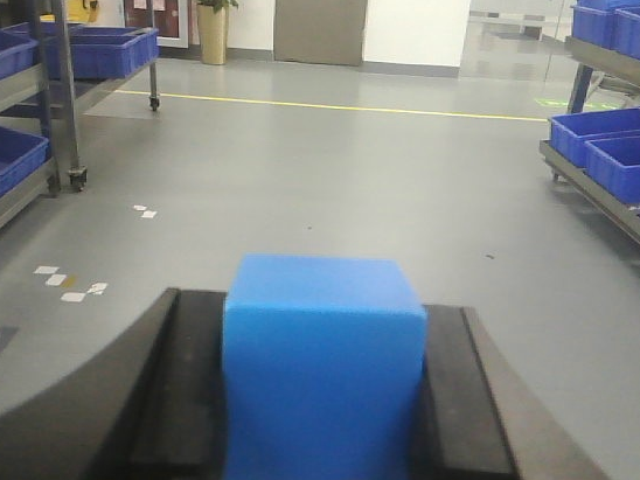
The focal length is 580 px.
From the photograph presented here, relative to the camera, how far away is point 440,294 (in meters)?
1.95

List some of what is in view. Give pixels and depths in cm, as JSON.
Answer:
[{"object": "solid blue matte cube", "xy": [324, 380], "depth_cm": 10.0}]

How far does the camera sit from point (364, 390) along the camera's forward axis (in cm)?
10.0

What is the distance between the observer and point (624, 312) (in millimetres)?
1954

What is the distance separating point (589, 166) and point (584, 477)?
2643mm

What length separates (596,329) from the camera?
6.091 ft

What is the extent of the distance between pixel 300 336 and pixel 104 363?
3.1 cm

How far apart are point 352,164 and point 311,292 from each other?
9.615ft

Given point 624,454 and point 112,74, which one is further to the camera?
point 112,74

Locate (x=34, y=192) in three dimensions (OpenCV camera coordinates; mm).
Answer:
(-1095, -184, 2212)

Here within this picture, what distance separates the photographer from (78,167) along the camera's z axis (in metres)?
2.42

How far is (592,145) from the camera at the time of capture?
2.42 m

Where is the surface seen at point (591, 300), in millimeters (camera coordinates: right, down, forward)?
(916, 203, 2007)

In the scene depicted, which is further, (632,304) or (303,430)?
(632,304)

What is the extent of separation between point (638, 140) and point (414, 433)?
8.901ft

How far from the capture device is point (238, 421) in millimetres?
100

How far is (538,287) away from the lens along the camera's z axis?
2052 millimetres

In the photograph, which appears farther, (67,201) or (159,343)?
(67,201)
